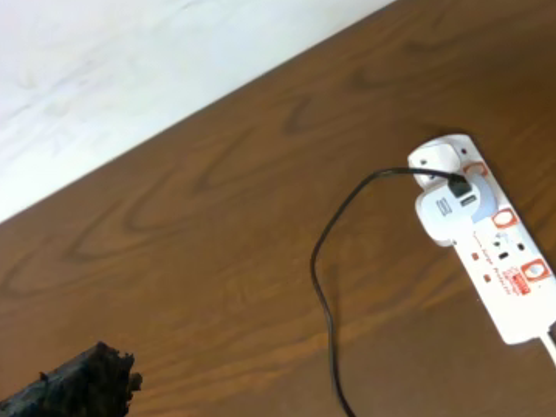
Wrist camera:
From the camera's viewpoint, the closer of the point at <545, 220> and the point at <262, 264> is the point at <545, 220>.
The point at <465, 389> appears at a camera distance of 430 mm.
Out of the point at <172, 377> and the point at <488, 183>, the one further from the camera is the point at <172, 377>.
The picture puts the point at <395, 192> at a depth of 518 mm.
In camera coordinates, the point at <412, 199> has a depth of 507 mm.
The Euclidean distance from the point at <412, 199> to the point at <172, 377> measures 320 mm.
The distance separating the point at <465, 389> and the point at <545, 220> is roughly 171 mm.
